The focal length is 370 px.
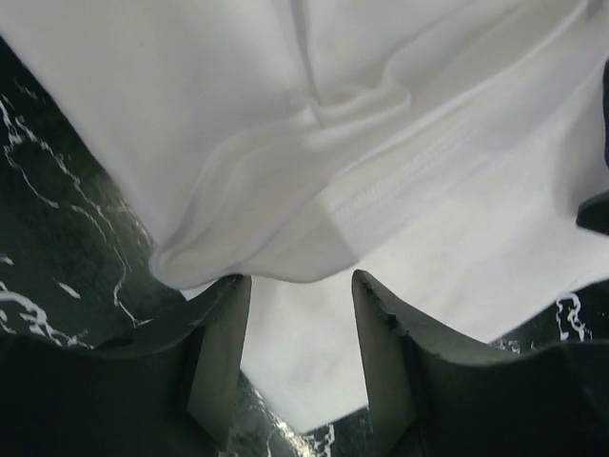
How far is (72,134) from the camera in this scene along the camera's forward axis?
149 mm

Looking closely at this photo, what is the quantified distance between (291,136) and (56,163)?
0.097m

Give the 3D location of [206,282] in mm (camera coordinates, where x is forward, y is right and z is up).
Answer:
(163, -44, -22)

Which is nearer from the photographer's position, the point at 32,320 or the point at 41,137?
the point at 41,137

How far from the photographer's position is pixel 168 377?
0.063 meters

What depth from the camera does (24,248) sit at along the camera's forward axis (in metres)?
0.161

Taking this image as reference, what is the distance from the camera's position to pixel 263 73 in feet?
0.481

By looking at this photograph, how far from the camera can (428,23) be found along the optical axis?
0.154m

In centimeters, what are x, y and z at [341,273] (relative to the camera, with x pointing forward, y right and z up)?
(17.7, 1.7, -2.0)

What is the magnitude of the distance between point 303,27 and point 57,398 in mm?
145

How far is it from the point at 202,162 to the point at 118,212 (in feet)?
0.153

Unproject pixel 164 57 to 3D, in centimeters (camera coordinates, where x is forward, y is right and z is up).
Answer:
(13.9, -5.3, 6.6)

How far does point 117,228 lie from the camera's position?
0.547ft

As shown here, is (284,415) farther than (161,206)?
Yes

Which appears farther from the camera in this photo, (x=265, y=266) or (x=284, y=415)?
(x=284, y=415)

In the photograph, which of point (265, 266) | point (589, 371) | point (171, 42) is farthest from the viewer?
point (265, 266)

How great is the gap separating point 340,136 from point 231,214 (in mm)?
55

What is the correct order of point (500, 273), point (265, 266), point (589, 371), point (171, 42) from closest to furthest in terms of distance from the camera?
point (589, 371)
point (171, 42)
point (265, 266)
point (500, 273)

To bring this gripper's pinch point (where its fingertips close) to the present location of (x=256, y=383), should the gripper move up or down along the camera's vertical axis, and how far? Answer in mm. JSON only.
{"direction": "down", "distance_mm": 58}

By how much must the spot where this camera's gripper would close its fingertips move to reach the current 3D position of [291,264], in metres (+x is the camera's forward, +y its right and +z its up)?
(0.019, -0.005, 0.005)

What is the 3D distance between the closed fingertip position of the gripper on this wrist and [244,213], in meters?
0.037

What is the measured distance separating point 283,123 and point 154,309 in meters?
0.112

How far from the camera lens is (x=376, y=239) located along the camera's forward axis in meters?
0.172

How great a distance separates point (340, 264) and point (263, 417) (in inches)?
4.89

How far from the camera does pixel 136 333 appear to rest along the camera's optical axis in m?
0.082

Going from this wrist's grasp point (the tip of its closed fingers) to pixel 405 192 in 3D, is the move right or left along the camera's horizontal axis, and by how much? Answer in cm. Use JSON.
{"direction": "right", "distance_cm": 4.6}

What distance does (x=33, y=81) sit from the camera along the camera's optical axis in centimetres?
13.9
